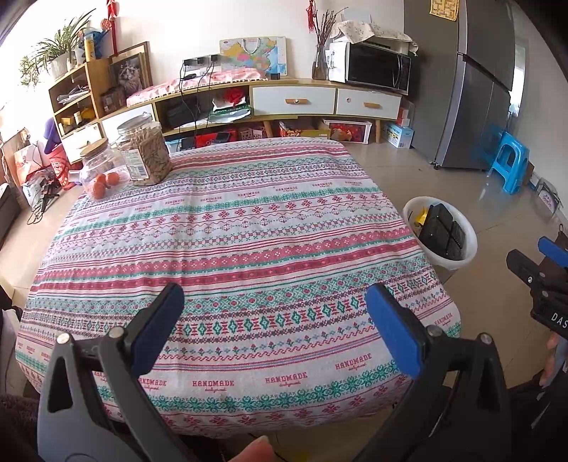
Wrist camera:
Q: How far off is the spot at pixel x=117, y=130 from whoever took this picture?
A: 34.0cm
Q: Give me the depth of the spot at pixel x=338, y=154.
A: 51.9cm
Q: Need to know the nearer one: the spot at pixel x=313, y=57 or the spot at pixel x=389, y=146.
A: the spot at pixel x=313, y=57
